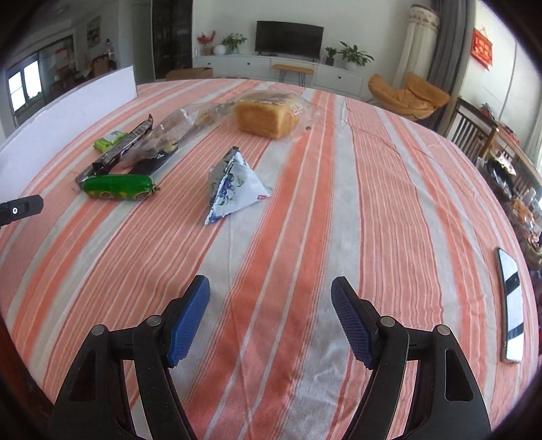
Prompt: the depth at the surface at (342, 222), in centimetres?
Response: 16.5 cm

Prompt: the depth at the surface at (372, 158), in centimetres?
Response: 24.3 cm

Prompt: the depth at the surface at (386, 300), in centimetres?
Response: 12.1 cm

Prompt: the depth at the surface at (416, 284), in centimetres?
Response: 12.8 cm

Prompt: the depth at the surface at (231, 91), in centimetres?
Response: 39.7 cm

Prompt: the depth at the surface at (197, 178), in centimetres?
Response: 18.8 cm

